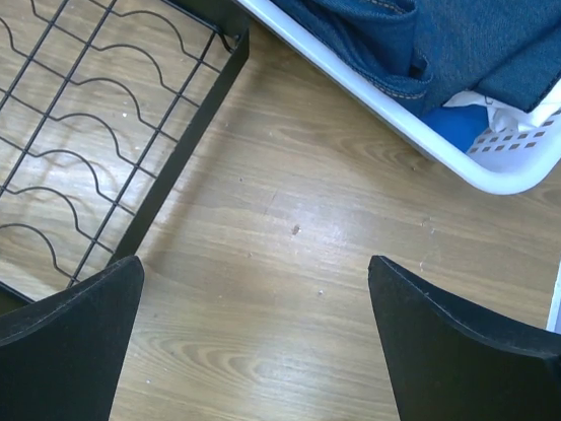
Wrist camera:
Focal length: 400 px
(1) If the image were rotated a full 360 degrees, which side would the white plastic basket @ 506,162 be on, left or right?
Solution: Right
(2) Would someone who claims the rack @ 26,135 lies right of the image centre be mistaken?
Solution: Yes
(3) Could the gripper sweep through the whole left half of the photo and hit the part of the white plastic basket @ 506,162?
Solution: No
